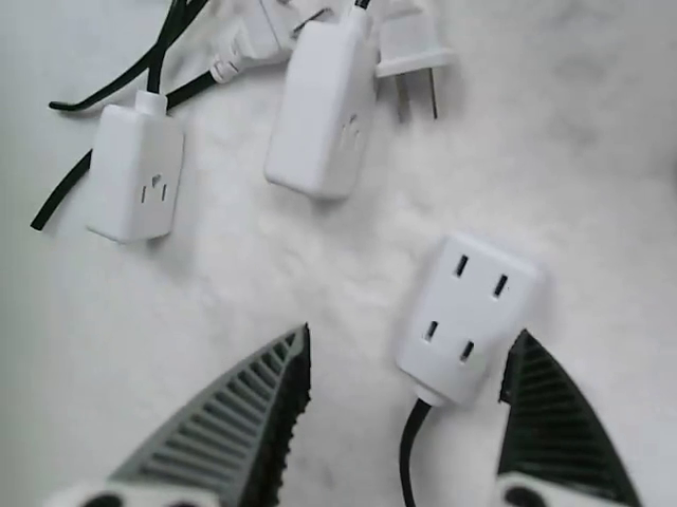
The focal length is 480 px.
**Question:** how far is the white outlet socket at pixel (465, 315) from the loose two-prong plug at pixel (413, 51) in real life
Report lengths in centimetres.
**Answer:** Close to 7.8 cm.

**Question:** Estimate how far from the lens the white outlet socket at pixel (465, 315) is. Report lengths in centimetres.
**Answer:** Depth: 14.5 cm.

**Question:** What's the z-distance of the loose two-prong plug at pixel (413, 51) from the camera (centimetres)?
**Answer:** Roughly 13.7 cm.

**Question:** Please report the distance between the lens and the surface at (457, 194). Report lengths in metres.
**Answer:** I'd estimate 0.140 m.

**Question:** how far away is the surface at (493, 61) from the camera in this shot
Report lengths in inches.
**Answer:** The camera is 5.1 in from the surface at (493, 61).

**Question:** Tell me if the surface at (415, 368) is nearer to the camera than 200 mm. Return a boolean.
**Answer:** True

